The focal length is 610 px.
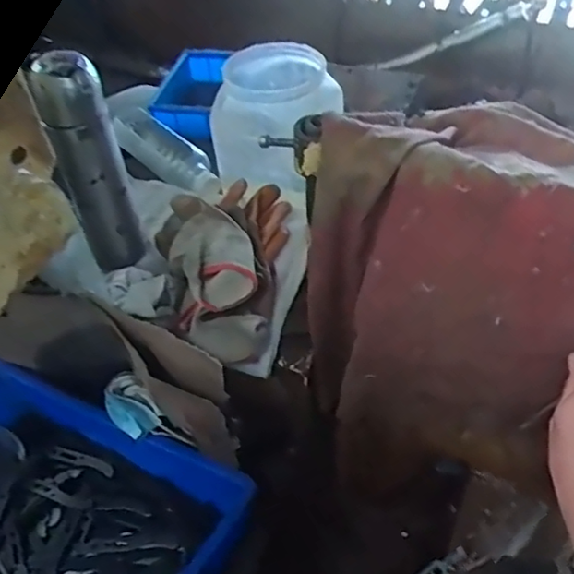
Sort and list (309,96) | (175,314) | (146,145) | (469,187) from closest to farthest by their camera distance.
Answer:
(469,187) < (175,314) < (309,96) < (146,145)

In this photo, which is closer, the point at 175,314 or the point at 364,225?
the point at 364,225

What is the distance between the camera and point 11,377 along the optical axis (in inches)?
30.27

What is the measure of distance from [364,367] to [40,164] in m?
0.322

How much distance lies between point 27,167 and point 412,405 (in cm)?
36.6

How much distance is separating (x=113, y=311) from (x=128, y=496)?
284mm

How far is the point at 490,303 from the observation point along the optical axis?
1.552ft

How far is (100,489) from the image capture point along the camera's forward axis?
74.4 cm

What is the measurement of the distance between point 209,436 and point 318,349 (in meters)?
0.139

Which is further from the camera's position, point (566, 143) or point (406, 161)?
point (566, 143)

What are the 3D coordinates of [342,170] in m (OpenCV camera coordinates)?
(0.047, -0.099, 0.516)

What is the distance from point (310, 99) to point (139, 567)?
57.7 cm

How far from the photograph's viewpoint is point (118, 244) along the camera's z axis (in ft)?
2.262

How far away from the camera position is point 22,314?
65.1 cm

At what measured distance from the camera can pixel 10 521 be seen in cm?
73.5

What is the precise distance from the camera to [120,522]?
73.0 cm

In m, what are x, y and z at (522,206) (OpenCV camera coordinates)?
(0.183, -0.063, 0.470)

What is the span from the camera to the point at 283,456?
0.663 meters

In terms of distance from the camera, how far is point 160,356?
57.4 centimetres

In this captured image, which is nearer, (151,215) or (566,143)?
(566,143)

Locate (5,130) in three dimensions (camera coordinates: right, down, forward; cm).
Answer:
(-20.4, -11.3, 43.8)

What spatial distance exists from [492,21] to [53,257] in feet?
6.636

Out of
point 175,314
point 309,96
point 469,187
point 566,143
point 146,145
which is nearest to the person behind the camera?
point 469,187
